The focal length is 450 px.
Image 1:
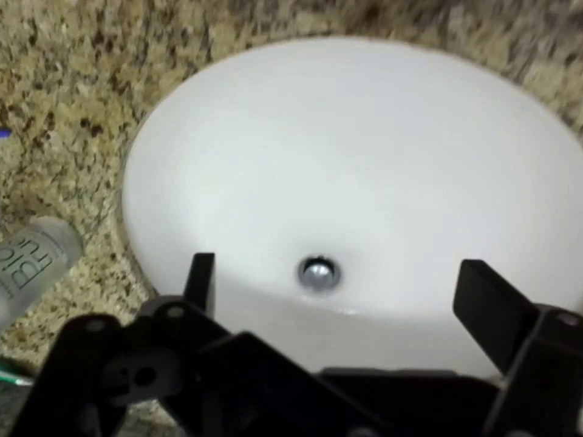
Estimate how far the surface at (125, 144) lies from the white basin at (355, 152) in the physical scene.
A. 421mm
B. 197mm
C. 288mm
B
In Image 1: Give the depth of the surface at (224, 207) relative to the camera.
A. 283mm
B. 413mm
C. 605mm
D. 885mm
B
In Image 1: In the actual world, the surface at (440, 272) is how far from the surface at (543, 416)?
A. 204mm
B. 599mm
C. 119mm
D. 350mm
D
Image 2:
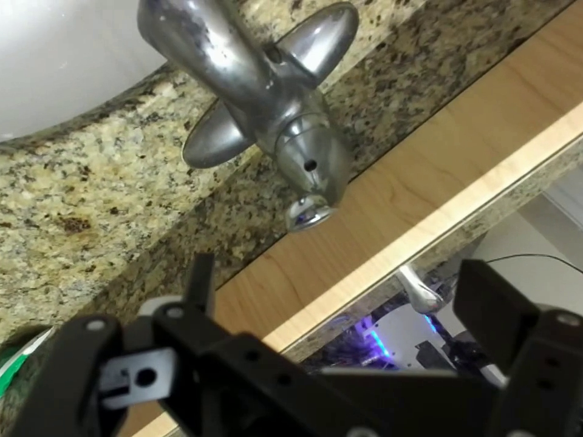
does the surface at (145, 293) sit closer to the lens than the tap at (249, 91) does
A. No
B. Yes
A
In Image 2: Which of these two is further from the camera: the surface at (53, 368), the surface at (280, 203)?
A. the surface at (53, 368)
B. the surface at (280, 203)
B
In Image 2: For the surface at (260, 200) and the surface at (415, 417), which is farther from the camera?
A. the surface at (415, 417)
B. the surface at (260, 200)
B
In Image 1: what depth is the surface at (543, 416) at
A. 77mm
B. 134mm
A
